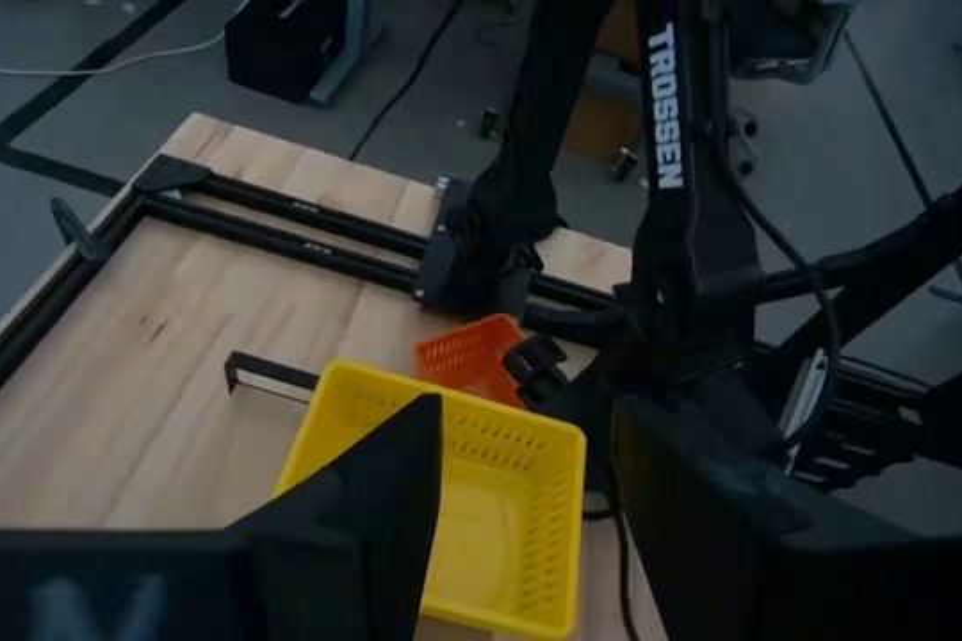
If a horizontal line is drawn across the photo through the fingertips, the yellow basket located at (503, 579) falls below it.
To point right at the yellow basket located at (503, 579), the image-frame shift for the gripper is down.
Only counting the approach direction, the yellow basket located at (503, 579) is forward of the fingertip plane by 6.1 inches.
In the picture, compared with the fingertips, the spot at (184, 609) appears lower.
